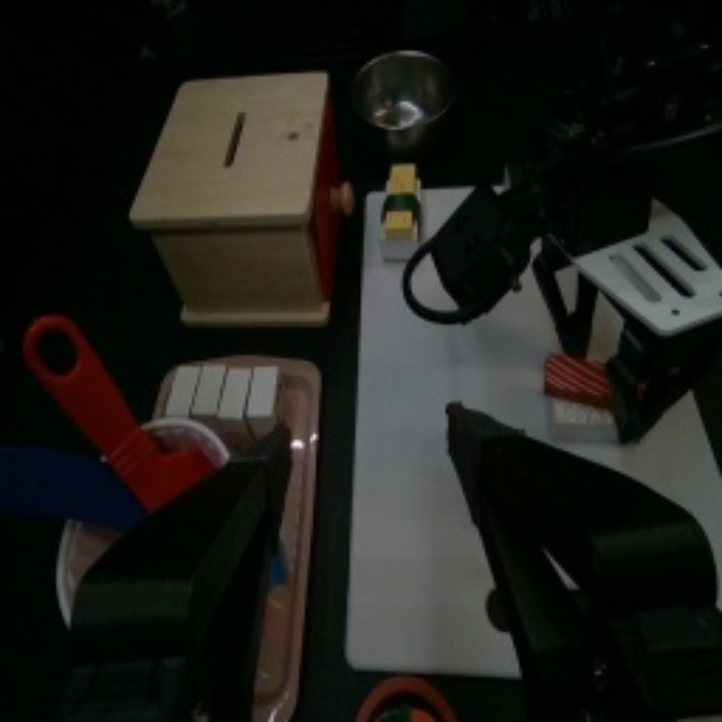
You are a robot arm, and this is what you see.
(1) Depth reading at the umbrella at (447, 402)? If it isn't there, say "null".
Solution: null
(2) Along the viewing direction, how far away is the spot at pixel (370, 258)?
Solution: The spot at pixel (370, 258) sits about 433 millimetres away.
(3) Do you have the sushi in sight? Reply YES or NO.
Solution: YES.
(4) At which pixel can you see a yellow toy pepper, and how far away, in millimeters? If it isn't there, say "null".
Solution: null
(5) Distance, the wooden box at (249, 184) to the spot at pixel (568, 427)? If it isn't there, say "null".
Solution: Roughly 280 millimetres.
(6) Find the distance between the board at (424, 339) and the camera. If it isn't there, say "null".
Solution: Roughly 387 millimetres.
